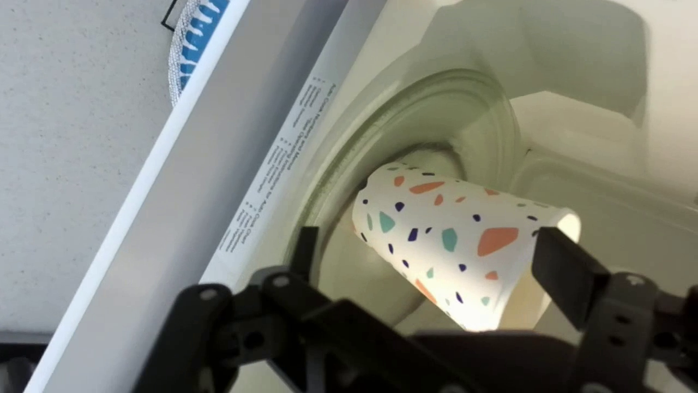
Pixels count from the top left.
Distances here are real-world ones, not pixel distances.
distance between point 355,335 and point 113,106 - 724 mm.
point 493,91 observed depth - 319 mm.
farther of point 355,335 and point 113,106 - Point 113,106.
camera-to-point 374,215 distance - 249 mm.
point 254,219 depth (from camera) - 236 mm.
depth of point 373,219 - 250 mm.
